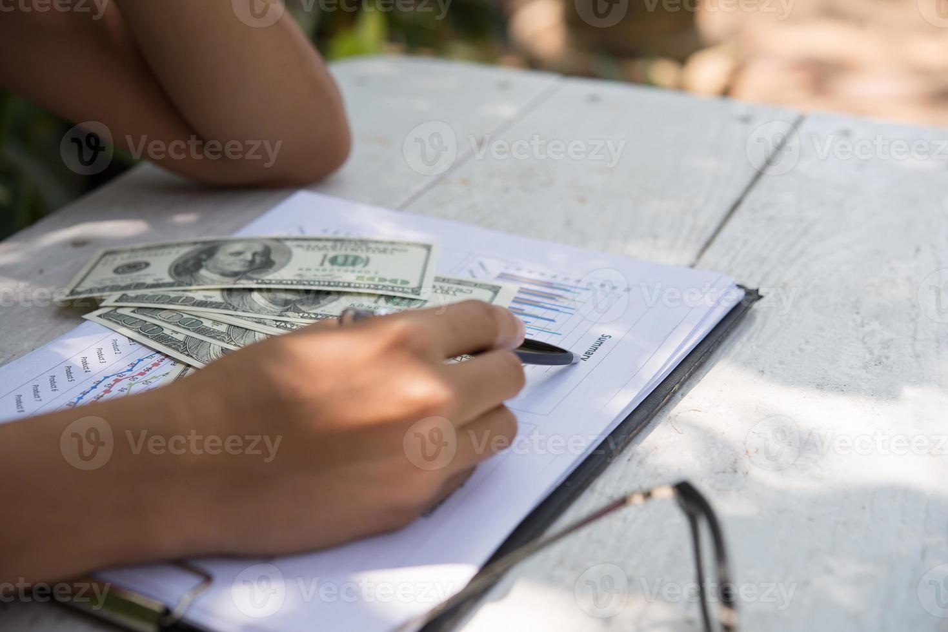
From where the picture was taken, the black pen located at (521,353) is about 0.484 m away.
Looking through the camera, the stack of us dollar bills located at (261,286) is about 0.566 m away.
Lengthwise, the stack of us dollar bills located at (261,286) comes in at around 0.196 m.
